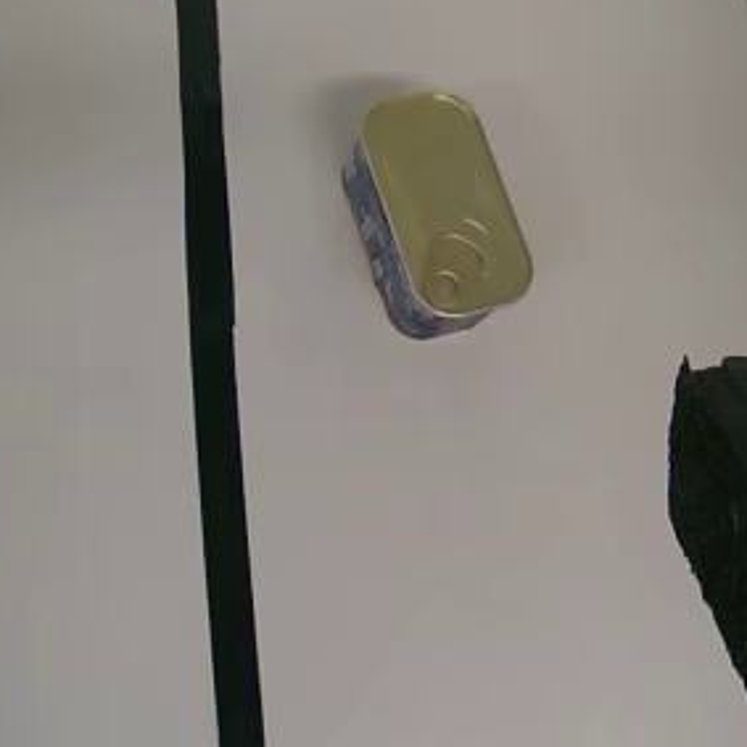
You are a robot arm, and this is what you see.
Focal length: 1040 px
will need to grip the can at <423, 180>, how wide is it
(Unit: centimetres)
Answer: Something like 6.6 centimetres.
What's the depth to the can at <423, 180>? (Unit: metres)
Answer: Close to 0.441 metres.
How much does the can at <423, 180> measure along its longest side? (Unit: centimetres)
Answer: It's 10.4 centimetres long.
